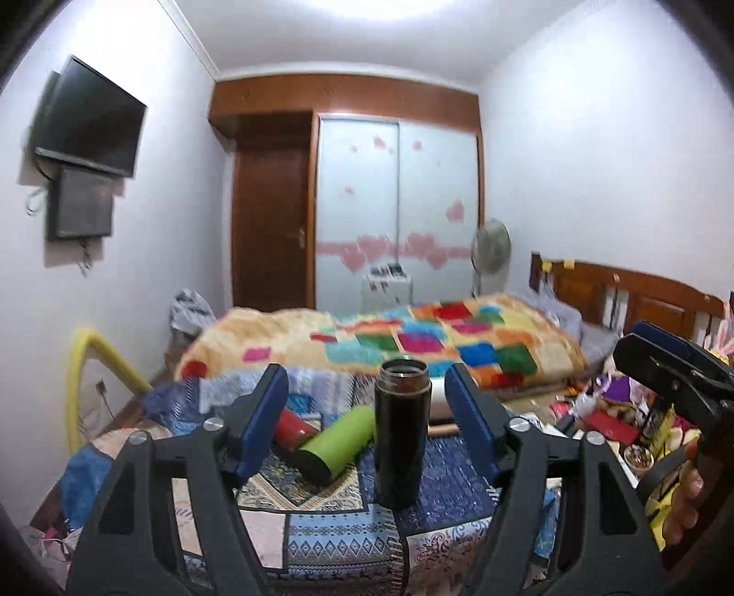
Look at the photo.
From the viewpoint of this photo, the green cup located at (337, 447) is 0.4 m away.
The Euclidean distance from the colourful quilt located at (413, 339) to the red cup located at (294, 429) measures 0.7 m.
Depth comparison of the red cup located at (294, 429) and the tall black steel cup located at (402, 431): the farther is the red cup.
The distance between the lens and the colourful quilt located at (413, 339) is 1.0 m.
From the viewpoint of this photo, the spot at (343, 133) is 2.2 m away.
Of the spot at (396, 57) and the spot at (274, 284), the camera is closer to the spot at (396, 57).
Relative to the camera, the spot at (268, 237) sits at a depth of 2.8 m.
